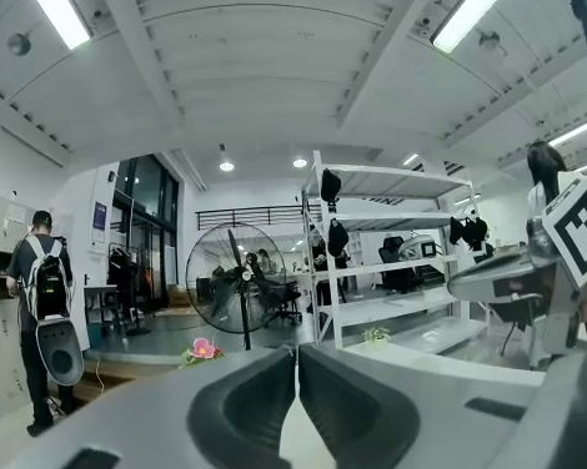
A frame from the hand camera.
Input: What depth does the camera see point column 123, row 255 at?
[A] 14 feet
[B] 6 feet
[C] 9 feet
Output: [C] 9 feet
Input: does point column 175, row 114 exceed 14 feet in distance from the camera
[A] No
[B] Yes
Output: [A] No
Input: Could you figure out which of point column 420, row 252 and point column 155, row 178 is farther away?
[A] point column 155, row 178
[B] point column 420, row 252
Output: [A] point column 155, row 178
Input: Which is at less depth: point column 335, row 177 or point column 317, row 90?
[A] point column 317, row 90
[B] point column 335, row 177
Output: [B] point column 335, row 177
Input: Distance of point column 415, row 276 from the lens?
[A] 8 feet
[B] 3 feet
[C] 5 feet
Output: [A] 8 feet
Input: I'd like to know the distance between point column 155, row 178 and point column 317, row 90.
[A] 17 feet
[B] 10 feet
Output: [A] 17 feet
